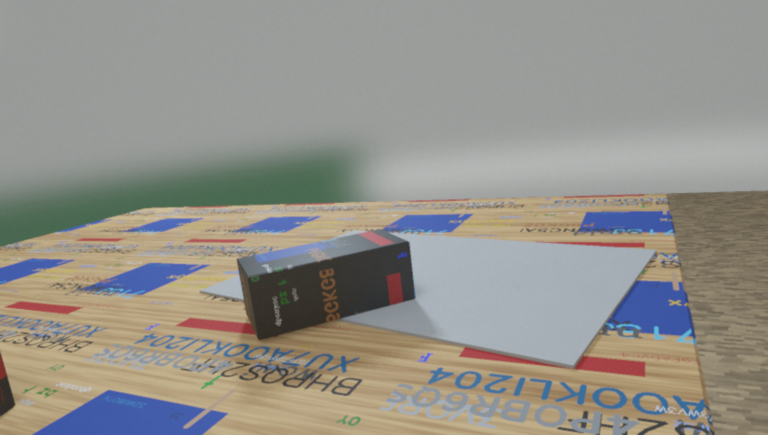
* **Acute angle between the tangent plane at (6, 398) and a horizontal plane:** 90 degrees
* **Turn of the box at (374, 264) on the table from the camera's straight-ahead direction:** 69 degrees
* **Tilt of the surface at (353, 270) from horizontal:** 90 degrees
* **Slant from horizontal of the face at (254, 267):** 0 degrees
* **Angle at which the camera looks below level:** 12 degrees
